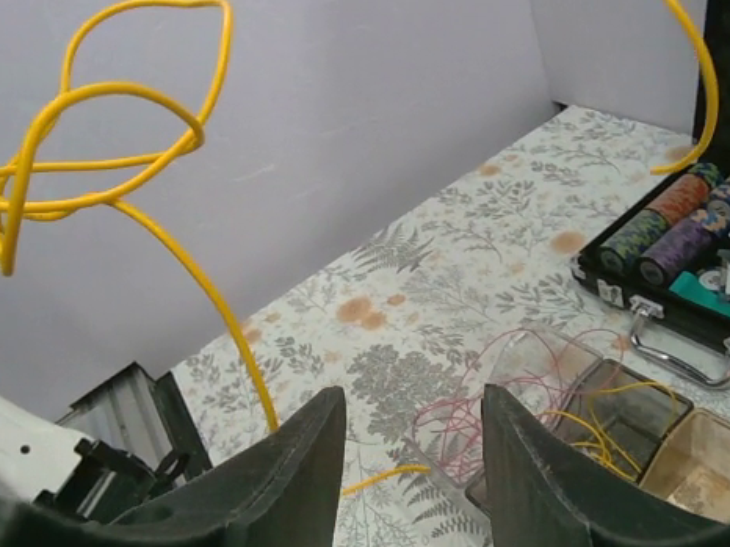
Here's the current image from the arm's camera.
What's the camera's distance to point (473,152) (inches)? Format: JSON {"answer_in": 38.1}
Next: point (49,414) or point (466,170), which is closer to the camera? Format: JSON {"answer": "point (49,414)"}
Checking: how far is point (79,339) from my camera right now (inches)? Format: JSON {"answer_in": 31.2}
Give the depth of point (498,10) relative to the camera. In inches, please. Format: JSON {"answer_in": 35.2}
